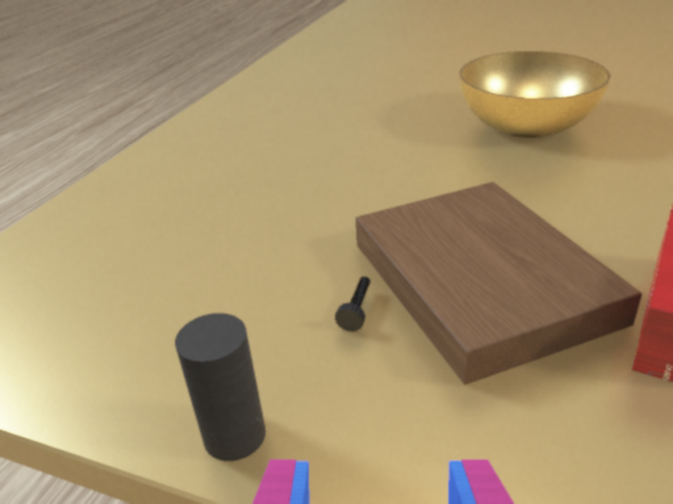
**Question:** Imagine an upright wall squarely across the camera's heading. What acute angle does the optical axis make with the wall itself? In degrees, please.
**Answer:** 56

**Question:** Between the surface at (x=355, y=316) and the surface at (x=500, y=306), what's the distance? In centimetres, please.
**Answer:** 8.9

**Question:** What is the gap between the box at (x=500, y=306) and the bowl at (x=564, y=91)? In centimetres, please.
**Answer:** 11.2

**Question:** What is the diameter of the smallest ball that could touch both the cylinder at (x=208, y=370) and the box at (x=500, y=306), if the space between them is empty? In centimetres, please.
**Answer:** 11.4

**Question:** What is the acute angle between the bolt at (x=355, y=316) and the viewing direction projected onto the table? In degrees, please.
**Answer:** 19

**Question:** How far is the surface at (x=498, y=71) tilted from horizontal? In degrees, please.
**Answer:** 70

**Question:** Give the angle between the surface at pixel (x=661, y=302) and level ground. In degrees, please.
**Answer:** 1

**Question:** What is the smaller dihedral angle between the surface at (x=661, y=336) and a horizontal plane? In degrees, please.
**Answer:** 90

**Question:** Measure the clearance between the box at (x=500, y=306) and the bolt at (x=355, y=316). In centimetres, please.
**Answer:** 1.3

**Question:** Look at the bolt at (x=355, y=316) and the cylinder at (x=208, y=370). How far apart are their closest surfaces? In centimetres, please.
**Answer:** 8.2

